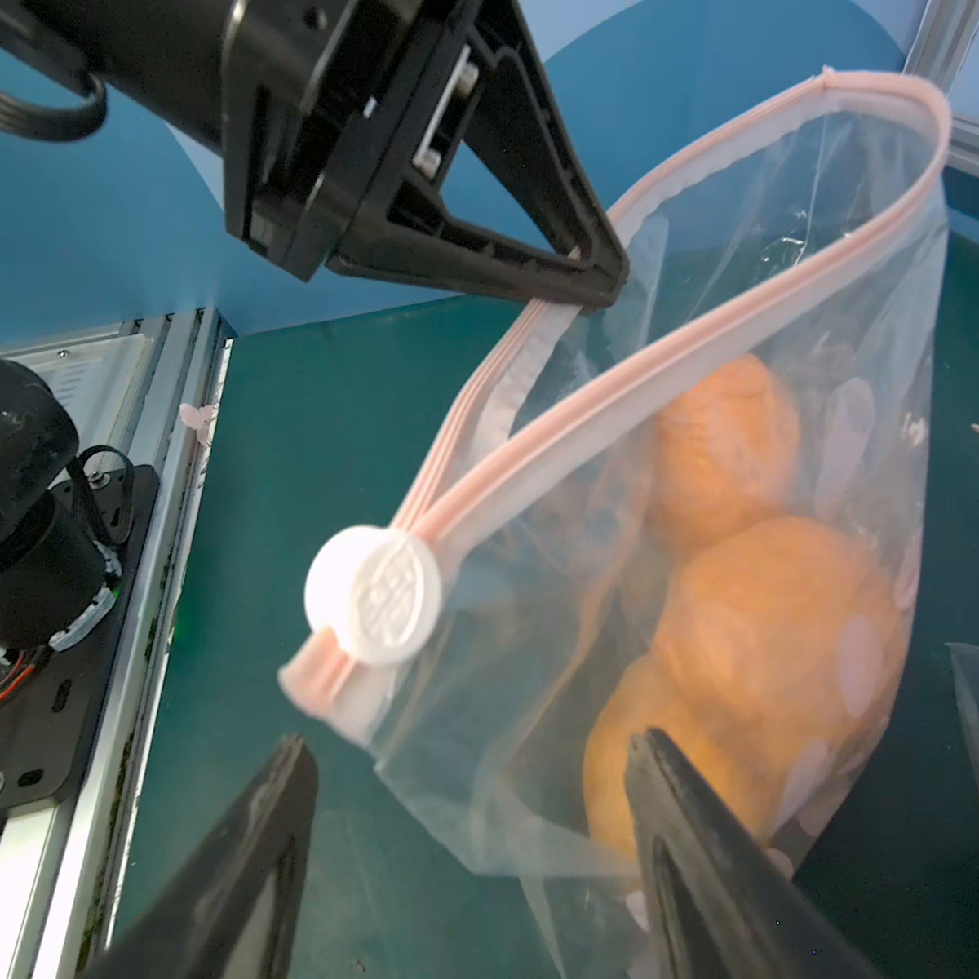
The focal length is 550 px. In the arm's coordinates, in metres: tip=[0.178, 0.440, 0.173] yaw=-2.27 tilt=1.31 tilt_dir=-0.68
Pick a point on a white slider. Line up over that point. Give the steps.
White slider: at (372, 593)
Going straight down, the gripper lands at: (484, 966)
Error right in the image ≈ -0.014 m
Error up in the image ≈ 0.017 m
Image right, in the arm's axes = (cos(yaw), sin(yaw)) = (cos(-2.27), sin(-2.27)) = (-0.644, -0.765)
Image up, in the arm's axes = (-sin(yaw), cos(yaw)) = (0.765, -0.644)
Move = error right × image right + error up × image up = -0.014 × (-0.644, -0.765) + 0.017 × (0.765, -0.644) = (0.022, 0.000) m
Goal = tip + move = (0.178, 0.440) + (0.022, 0.000) = (0.200, 0.440) m
Distance to move = √(0.022² + 0.000²) = 0.022 m
Lined up already (within 0.02 m)? 0.022 ≥ 0.02, so no
